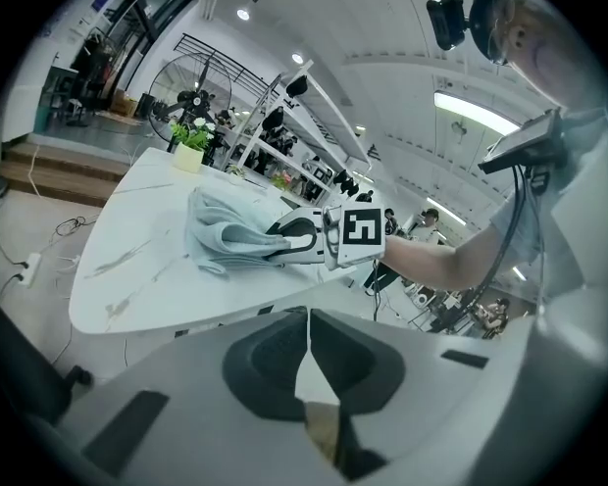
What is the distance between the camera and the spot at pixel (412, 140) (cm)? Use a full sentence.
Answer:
The spot at pixel (412, 140) sits 220.3cm from the camera.
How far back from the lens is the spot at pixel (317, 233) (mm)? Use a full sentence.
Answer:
The spot at pixel (317, 233) appears at a camera distance of 241mm.
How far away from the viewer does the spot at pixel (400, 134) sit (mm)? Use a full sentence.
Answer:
Measured from the camera, the spot at pixel (400, 134) is 2301mm away.
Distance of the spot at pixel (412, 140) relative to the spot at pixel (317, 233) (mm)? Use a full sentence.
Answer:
Going straight from the spot at pixel (317, 233) to the spot at pixel (412, 140) covers 3570mm.
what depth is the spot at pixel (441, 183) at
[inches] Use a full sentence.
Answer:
The spot at pixel (441, 183) sits 105.4in from the camera.
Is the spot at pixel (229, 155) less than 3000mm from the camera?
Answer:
yes
